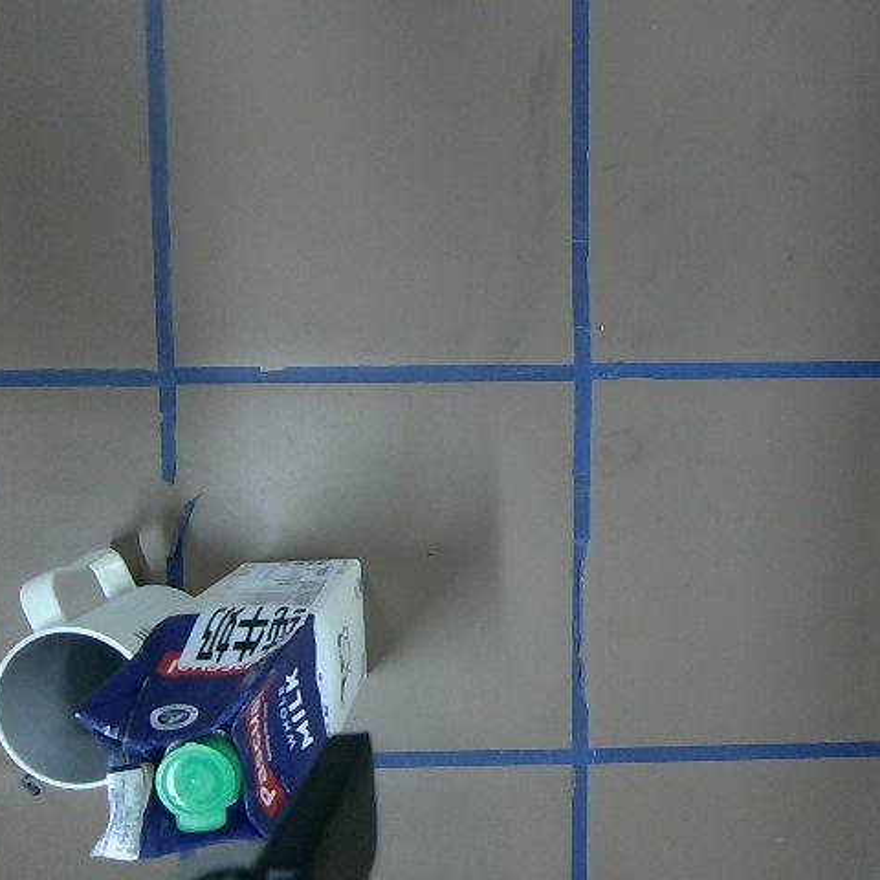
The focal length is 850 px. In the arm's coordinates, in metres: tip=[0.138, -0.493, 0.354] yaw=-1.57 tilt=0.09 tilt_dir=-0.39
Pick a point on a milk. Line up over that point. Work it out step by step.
Milk: at (250, 708)
Going straight down, the gripper lands at: (567, 518)
Gap right in the image ≈ -0.134 m
Gap up in the image ≈ -0.051 m
Image right, in the arm's axes = (cos(yaw), sin(yaw)) = (cos(-1.57), sin(-1.57)) = (0.001, -1.000)
Image up, in the arm's axes = (-sin(yaw), cos(yaw)) = (1.000, 0.001)
Move = gap right × image right + gap up × image up = -0.134 × (0.001, -1.000) + (-0.051) × (1.000, 0.001) = (-0.051, 0.134) m
Target = tip + move = (0.138, -0.493) + (-0.051, 0.134) = (0.087, -0.359) m
Length of the move = √((-0.051)² + 0.134²) = 0.143 m
Lined up before the move (within 0.02 m)? 0.143 ≥ 0.02, so no
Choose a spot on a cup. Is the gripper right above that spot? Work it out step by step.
Cup: at (48, 708)
Going straight down, the gripper lands at: (567, 518)
Gap right in the image ≈ -0.280 m
Gap up in the image ≈ -0.086 m
Image right, in the arm's axes = (cos(yaw), sin(yaw)) = (cos(-1.57), sin(-1.57)) = (0.001, -1.000)
Image up, in the arm's axes = (-sin(yaw), cos(yaw)) = (1.000, 0.001)
Move = gap right × image right + gap up × image up = -0.280 × (0.001, -1.000) + (-0.086) × (1.000, 0.001) = (-0.086, 0.280) m
Target = tip + move = (0.138, -0.493) + (-0.086, 0.280) = (0.052, -0.213) m
Length of the move = √((-0.086)² + 0.280²) = 0.293 m
Lined up (within 0.02 m)? 0.293 ≥ 0.02, so no
